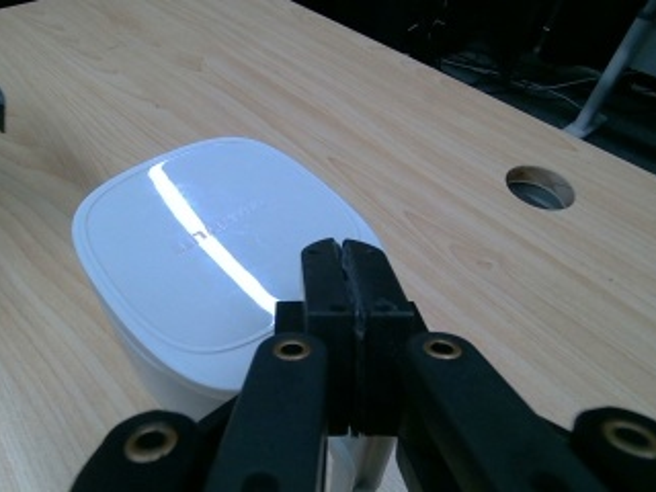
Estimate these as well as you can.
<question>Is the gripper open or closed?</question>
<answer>It is closed.</answer>
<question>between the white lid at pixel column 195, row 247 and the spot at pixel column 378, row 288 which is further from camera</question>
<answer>white lid at pixel column 195, row 247</answer>
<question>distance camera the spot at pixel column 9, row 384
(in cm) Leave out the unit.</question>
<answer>20.5</answer>
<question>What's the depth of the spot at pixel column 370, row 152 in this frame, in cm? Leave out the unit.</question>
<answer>35.1</answer>
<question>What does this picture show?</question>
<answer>A black robot gripper is in front of a pale container with a glossy lid on a light wood-grain table.</answer>
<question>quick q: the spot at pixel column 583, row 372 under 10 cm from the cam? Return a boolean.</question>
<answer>false</answer>
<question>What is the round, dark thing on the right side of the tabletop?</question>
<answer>It is a round hole cut through the tabletop.</answer>
